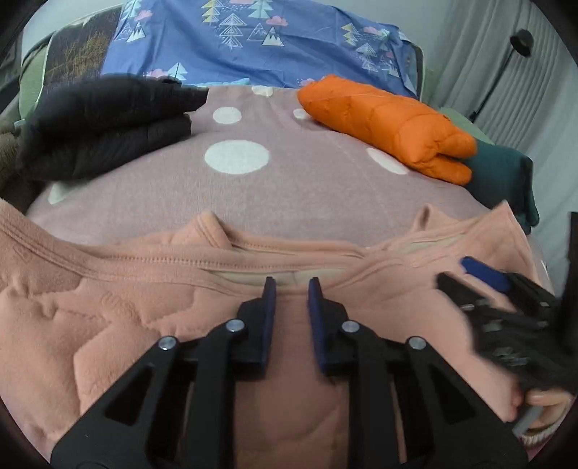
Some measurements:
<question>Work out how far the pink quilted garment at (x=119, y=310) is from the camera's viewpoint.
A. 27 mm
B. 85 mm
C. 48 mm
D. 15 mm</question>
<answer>B</answer>
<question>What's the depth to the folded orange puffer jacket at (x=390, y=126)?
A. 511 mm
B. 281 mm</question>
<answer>B</answer>
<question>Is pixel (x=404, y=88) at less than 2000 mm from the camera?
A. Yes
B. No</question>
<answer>A</answer>
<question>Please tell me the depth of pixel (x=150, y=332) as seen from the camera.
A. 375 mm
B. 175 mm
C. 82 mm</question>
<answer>C</answer>
